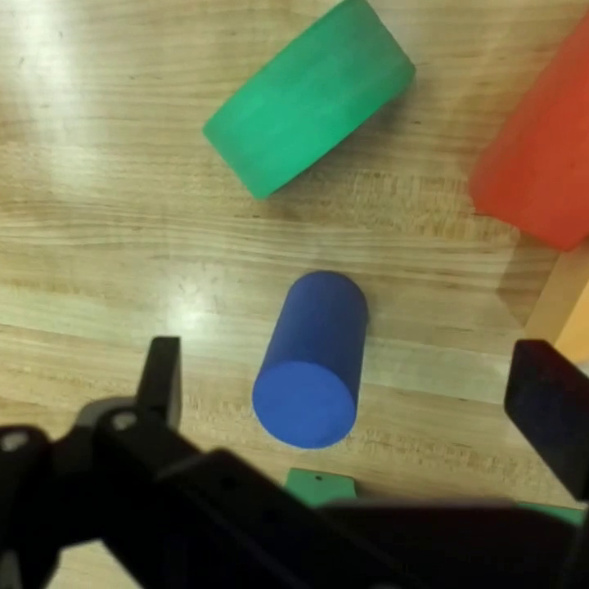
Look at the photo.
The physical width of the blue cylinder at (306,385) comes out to four centimetres.
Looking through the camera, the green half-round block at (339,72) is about twenty centimetres away.
